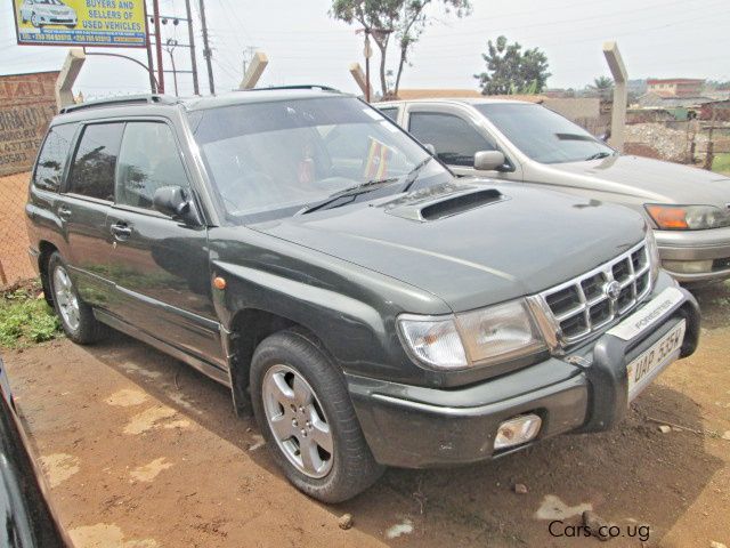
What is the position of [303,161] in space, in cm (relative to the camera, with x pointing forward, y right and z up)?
(345, -34, 62)

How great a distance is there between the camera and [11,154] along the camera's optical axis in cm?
1650

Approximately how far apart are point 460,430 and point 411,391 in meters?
0.22

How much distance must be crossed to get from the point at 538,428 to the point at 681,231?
2983 millimetres

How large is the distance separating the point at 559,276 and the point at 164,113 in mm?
2389

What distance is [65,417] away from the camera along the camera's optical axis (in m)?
4.00

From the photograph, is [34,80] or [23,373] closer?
[23,373]

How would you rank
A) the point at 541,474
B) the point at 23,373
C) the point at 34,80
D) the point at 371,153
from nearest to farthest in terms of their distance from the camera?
the point at 541,474 → the point at 371,153 → the point at 23,373 → the point at 34,80

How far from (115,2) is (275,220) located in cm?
1791

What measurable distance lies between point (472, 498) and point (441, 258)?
3.78 ft

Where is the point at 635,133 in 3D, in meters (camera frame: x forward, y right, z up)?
(25.80, 11.12, 5.78)

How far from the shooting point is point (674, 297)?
2.95 meters

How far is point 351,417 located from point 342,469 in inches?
10.2

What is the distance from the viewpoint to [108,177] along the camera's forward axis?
4.07 meters

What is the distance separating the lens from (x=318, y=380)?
2586 millimetres

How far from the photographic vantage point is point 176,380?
439 cm

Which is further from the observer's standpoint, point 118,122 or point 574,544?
point 118,122

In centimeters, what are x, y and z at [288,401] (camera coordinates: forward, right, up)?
(285, -35, -58)

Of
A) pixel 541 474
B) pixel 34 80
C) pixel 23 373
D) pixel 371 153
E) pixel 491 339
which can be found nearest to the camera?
pixel 491 339

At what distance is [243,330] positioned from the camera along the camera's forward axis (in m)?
3.08

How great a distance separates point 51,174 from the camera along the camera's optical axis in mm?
4867

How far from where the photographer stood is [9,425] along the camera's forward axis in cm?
154

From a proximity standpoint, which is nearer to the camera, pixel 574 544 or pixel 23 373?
pixel 574 544
